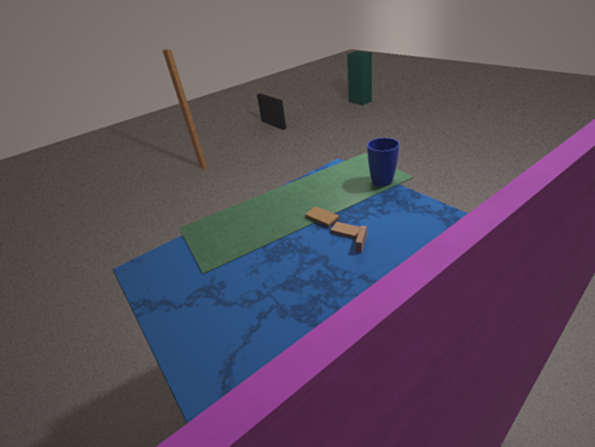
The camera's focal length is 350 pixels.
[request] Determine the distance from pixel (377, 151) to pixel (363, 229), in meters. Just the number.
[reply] 0.25
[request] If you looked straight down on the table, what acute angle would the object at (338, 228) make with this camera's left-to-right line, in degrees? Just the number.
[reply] 30
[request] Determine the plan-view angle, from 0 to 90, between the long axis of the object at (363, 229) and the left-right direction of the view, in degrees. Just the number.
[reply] 71
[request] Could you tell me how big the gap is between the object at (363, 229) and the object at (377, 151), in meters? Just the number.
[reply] 0.22
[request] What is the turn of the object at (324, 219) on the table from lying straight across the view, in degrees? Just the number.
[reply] 42
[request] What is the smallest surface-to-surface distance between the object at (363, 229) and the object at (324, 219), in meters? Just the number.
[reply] 0.08
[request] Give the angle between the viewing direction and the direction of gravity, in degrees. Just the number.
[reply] 53
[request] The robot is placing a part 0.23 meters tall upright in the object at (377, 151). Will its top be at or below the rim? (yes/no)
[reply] no
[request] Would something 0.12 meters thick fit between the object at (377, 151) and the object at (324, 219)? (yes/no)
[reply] yes
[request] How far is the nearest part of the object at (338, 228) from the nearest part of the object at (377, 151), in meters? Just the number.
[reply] 0.20
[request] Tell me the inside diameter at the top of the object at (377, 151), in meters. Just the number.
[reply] 0.08
